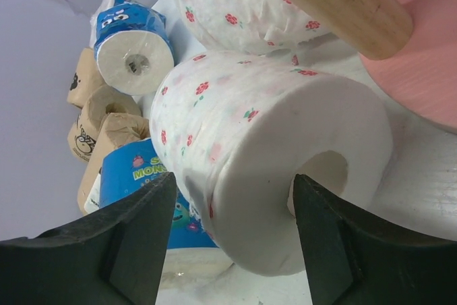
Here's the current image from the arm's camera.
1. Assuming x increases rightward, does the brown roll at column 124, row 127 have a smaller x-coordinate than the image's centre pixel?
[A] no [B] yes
[B]
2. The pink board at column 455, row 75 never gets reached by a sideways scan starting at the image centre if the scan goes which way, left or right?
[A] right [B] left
[B]
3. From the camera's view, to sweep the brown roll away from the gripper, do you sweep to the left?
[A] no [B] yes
[B]
